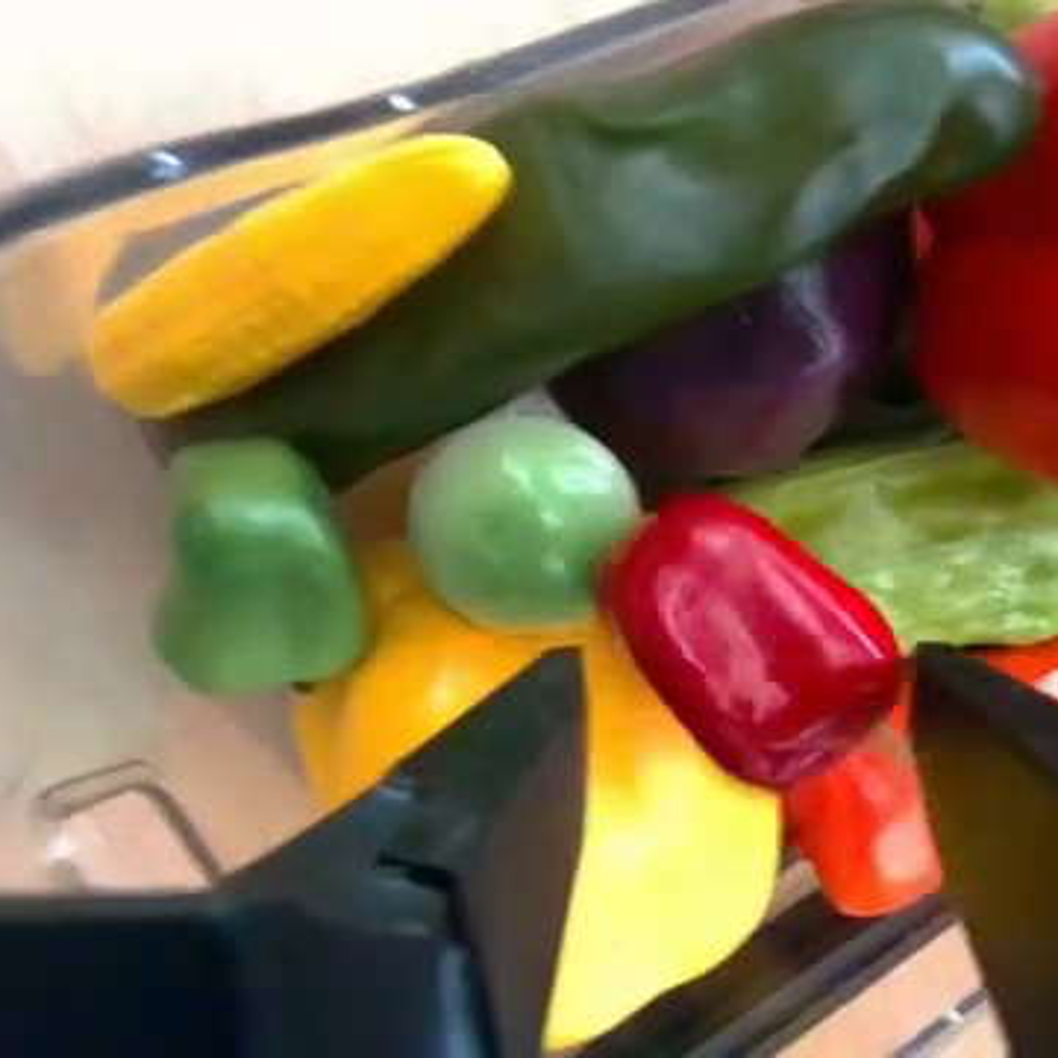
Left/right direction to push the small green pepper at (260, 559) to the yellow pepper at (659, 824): right.
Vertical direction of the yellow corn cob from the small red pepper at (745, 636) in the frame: up
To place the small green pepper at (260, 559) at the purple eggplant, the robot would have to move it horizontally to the right in the image.
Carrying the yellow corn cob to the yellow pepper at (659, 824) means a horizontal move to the right in the frame.
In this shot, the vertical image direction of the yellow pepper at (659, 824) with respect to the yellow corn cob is down.
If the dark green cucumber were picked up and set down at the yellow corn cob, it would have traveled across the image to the left.
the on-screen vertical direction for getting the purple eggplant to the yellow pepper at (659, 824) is down
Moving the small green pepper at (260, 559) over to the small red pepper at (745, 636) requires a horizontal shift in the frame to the right.
